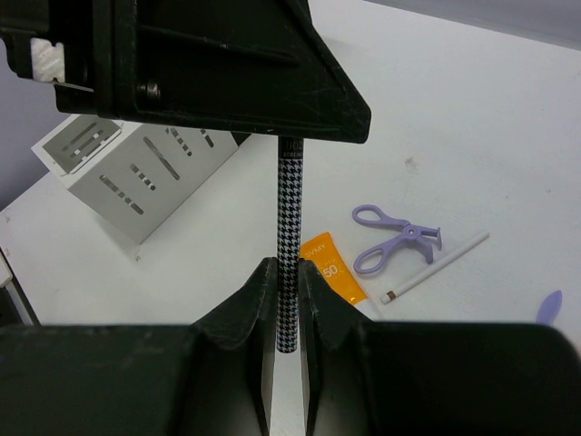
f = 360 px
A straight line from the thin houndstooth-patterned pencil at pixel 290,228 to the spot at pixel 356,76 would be 443 mm long.
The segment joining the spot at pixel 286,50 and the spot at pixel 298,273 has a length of 78 mm.
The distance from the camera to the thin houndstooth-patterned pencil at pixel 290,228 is 144 mm.
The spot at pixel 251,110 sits 113 mm from the camera.
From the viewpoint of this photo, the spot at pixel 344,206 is 413 mm away.
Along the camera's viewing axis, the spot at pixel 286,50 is 111 mm out.
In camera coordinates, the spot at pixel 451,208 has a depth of 377 mm.
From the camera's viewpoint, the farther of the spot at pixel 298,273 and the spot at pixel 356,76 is the spot at pixel 356,76.
